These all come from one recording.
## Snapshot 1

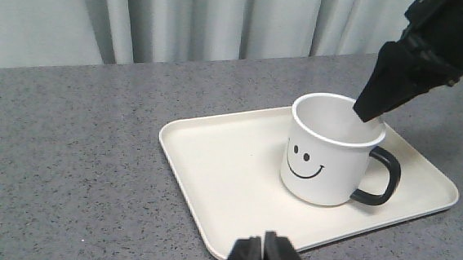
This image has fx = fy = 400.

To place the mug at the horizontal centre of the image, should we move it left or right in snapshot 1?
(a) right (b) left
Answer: (b)
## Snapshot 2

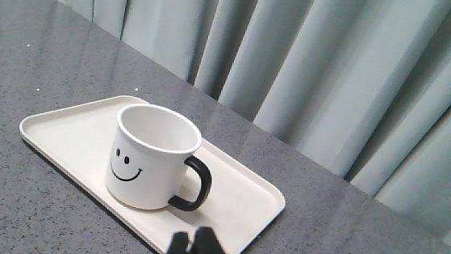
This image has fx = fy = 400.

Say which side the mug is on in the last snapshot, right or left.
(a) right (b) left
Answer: (b)
